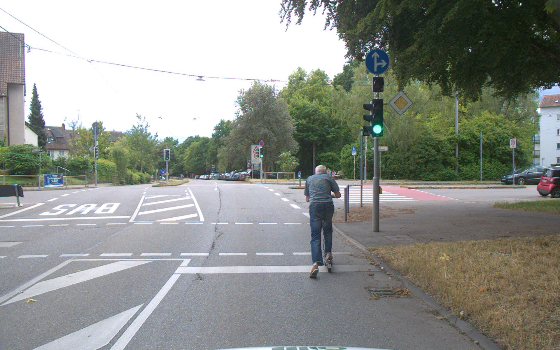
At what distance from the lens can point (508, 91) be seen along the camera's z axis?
17194mm

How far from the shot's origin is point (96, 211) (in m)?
16.7

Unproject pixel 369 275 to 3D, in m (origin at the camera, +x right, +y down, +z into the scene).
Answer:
(1.28, 1.48, 7.09)

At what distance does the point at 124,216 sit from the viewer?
15.0 meters

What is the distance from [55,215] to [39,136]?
64.2 meters

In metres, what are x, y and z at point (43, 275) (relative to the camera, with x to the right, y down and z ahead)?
(-3.51, 1.44, 6.88)

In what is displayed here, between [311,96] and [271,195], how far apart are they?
4745 cm

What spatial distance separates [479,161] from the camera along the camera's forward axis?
42655 mm

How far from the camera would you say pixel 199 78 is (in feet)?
88.7

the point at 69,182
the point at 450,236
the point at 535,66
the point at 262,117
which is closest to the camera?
the point at 450,236

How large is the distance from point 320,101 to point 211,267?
64.1 metres

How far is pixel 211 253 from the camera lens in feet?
28.7

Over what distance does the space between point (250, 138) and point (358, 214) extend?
1499 inches

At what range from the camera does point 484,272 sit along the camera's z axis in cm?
584

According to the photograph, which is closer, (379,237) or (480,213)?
(379,237)

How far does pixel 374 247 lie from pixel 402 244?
63 centimetres

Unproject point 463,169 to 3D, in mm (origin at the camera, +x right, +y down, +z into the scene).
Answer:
(15967, -239, 42066)

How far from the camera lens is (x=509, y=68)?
49.0 feet

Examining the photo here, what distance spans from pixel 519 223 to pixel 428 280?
7.52 m

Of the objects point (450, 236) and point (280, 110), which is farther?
point (280, 110)

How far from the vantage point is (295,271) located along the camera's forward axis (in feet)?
23.9

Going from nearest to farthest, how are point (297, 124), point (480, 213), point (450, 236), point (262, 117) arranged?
point (450, 236) < point (480, 213) < point (262, 117) < point (297, 124)

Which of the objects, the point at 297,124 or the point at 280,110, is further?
the point at 297,124
